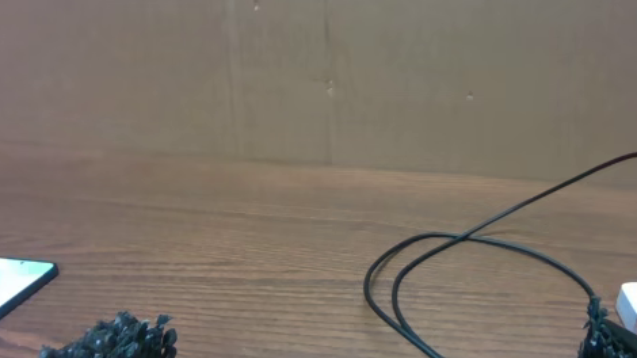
fingertip-to-phone at [0, 284] distance (cm): 45
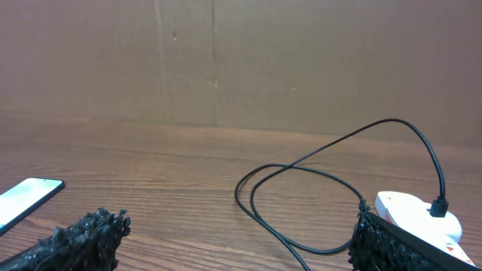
fingertip-to-phone at [32, 192] distance (cm): 45
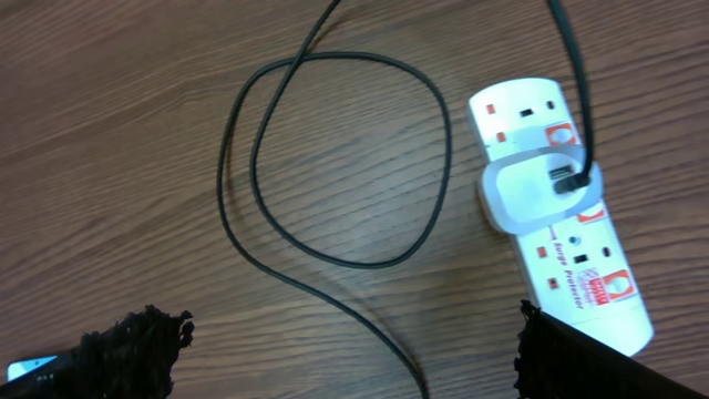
fingertip-to-white adaptor at [577, 275] distance (cm): 21
